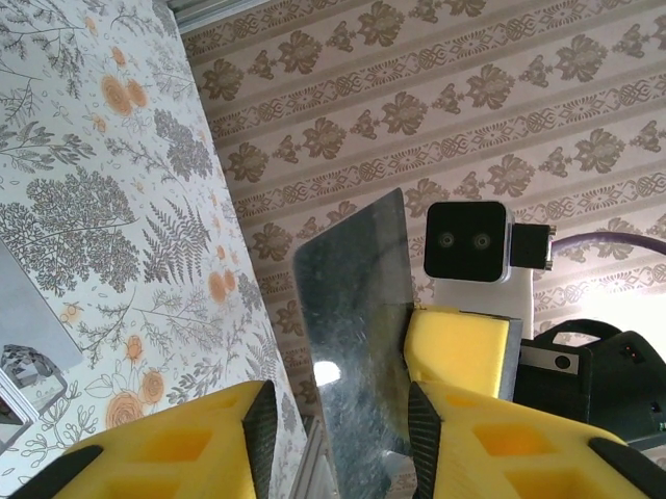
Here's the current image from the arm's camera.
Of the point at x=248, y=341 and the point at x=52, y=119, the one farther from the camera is the point at x=248, y=341.
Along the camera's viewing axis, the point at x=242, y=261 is 60.5cm out.
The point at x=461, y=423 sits 6.9cm from the camera.
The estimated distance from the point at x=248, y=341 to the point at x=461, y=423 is 51.6cm.
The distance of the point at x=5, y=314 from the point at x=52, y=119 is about 21.5cm.
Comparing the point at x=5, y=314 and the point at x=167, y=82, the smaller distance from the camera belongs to the point at x=5, y=314.
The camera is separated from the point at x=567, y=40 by 59.8cm.
